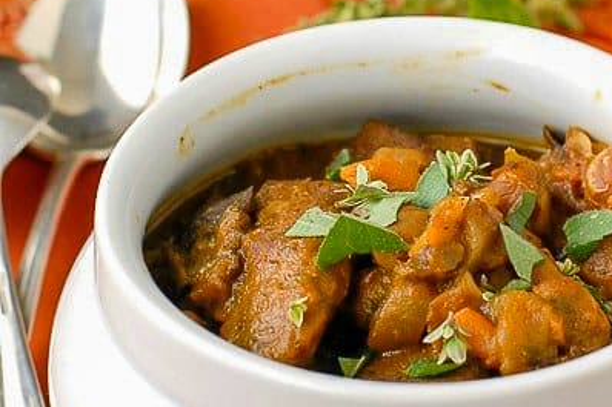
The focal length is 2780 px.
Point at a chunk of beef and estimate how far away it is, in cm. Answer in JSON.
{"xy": [285, 278], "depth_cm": 45.8}
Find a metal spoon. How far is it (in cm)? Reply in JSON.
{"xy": [97, 65], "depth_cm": 58.0}
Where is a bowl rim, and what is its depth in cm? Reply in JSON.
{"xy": [380, 400], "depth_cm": 42.5}
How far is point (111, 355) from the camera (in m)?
0.46
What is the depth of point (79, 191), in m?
0.55
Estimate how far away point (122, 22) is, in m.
0.59
